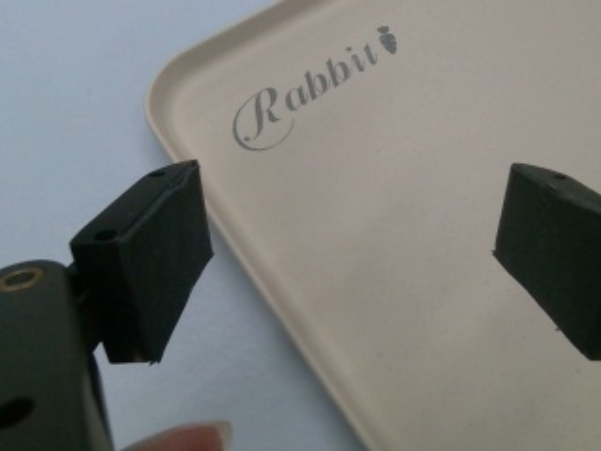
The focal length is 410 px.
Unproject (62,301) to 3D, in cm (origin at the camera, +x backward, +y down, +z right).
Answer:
(-7.0, 1.3, -3.9)

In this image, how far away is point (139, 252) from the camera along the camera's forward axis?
80 mm

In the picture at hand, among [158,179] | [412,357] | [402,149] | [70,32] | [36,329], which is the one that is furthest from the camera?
[70,32]

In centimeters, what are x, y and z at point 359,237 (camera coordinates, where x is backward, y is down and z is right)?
(-16.9, 0.5, 2.5)

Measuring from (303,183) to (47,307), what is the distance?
125mm

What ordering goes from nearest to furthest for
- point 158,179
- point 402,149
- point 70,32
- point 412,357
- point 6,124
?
1. point 158,179
2. point 412,357
3. point 402,149
4. point 6,124
5. point 70,32

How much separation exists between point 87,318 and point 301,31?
7.44 inches

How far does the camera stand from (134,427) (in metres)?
0.149

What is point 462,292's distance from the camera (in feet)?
0.512

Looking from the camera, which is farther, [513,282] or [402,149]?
[402,149]

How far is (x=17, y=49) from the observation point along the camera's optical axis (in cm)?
23.4

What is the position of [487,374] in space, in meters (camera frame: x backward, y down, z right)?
(-0.143, 0.054, 0.068)

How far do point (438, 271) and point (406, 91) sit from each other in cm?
9.2

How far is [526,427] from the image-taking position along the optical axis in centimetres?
13.5

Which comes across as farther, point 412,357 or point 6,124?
point 6,124

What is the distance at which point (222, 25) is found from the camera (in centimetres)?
22.9

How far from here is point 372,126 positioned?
190 mm

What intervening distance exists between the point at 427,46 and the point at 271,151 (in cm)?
10.0

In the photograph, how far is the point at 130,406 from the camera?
152mm

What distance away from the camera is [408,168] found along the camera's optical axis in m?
0.180

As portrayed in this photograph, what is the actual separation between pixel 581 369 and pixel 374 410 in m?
0.077

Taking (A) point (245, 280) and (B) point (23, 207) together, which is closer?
(A) point (245, 280)
